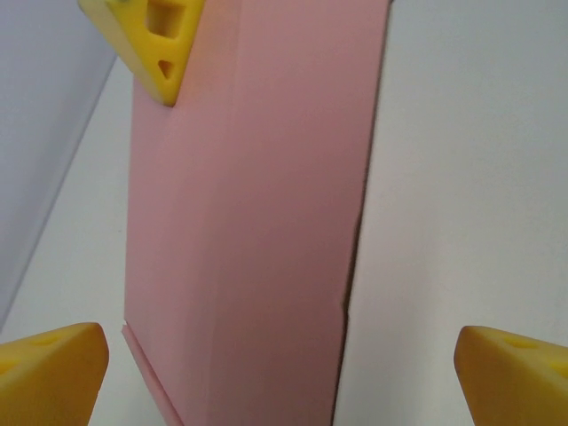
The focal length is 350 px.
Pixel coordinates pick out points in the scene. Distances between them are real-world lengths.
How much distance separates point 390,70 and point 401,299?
0.591ft

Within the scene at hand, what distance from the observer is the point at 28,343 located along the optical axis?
0.249 feet

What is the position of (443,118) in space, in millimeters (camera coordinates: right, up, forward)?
(114, 66, 243)

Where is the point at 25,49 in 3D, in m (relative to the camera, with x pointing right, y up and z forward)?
(-0.356, 0.228, 0.479)

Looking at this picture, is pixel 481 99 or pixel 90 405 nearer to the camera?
pixel 90 405

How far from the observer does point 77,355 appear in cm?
8.0

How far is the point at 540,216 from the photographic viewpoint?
19.6 centimetres

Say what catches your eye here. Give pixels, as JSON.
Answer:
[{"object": "paper box", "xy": [257, 222]}]

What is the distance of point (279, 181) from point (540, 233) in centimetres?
19.0

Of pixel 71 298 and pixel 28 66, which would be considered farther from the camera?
pixel 28 66

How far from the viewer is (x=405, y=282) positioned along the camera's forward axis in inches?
8.66

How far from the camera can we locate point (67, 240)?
1.398ft

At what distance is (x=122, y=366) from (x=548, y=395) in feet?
1.095

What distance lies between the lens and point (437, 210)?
225 mm

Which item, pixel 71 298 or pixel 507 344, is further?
pixel 71 298

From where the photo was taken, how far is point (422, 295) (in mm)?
212

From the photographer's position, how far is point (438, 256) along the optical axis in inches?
8.48

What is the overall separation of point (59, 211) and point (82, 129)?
130 millimetres
